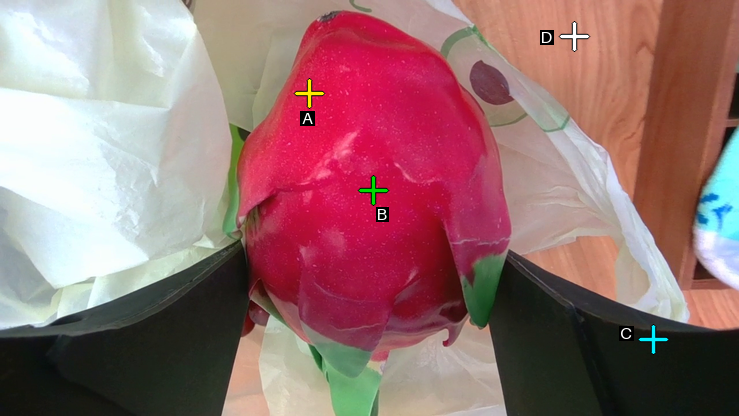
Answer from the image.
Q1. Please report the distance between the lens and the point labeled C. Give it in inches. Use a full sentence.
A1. The camera's distance to the point labeled C comes out to 2 inches.

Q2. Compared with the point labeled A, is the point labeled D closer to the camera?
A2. No

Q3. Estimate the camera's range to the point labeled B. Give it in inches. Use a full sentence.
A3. In this image, the depth of the point labeled B is roughly 4 inches.

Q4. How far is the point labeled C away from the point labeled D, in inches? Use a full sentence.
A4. The straight-line distance between the point labeled C and the point labeled D is 8 inches.

